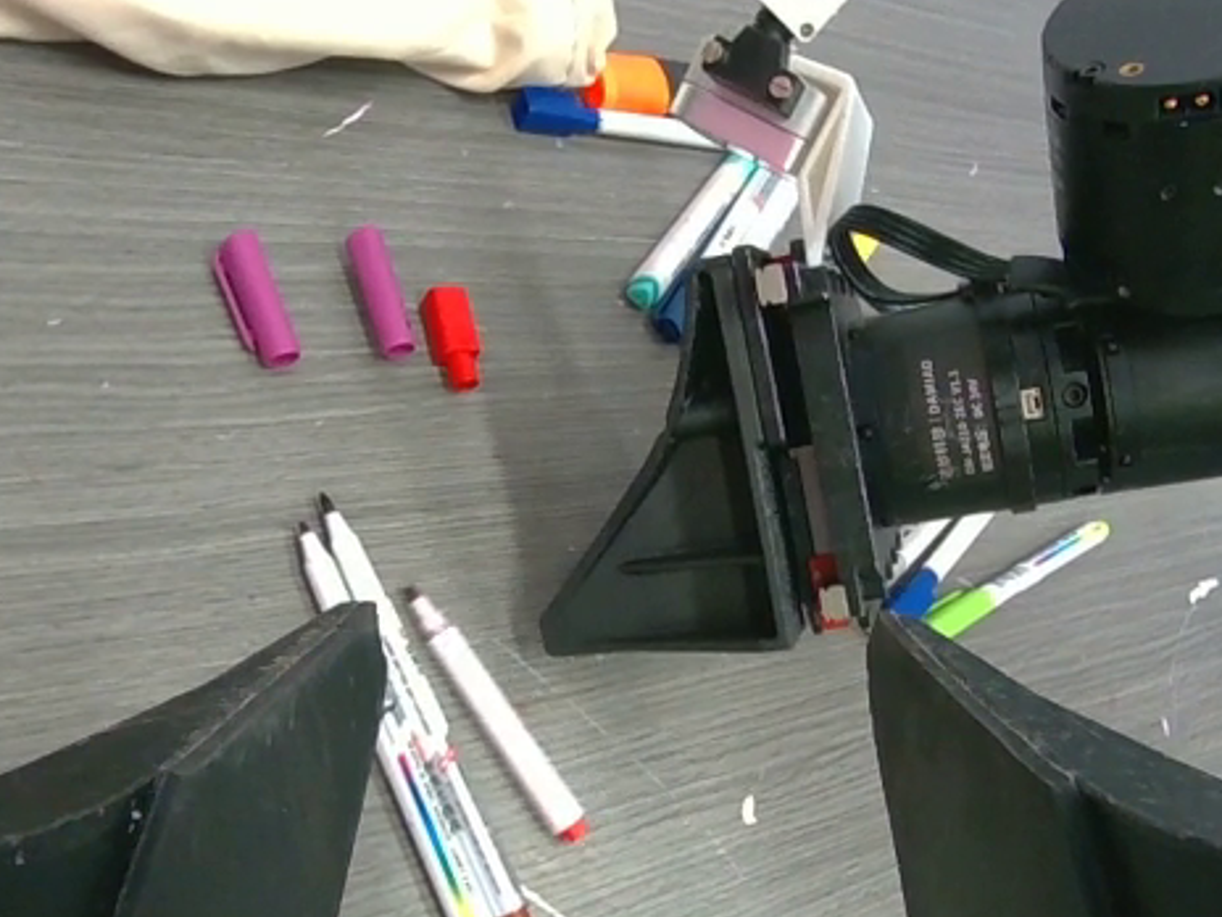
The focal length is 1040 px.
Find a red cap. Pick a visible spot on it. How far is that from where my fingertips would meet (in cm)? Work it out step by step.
Where the fingertips would meet: pixel (622, 630), depth ≈ 14.9 cm
Red cap: pixel (446, 312), depth ≈ 33.1 cm
Forward = object depth − fingertip depth = 33.1 − 14.9 = 18.2 cm
Right of the fingertips ≈ -5.9 cm
Down from the fingertips ≈ -8.1 cm
Distance = √(forward² + right² + down²) = √(18.2² + (-5.9)² + (-8.1)²) = 20.8 cm
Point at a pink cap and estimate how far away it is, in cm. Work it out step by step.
Position in the image: (243, 259)
Edges: (230, 236), (278, 367)
Apparent size = √((278 − 230)² + (367 − 236)²) = 140 px
Real size ≈ 4.3 cm
Distance = focal length × real size ÷ apparent size = 1040 × 4.3 ÷ 140 = 31.9 cm
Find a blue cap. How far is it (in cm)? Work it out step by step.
Position in the image: (546, 111)
Edges: (512, 111), (596, 111)
Apparent size = 596 − 512 = 84 px
Real size ≈ 3.3 cm
Distance = focal length × real size ÷ apparent size = 1040 × 3.3 ÷ 84 = 40.9 cm
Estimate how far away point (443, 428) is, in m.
0.33
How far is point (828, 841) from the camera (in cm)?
34.6
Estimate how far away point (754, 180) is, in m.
0.44
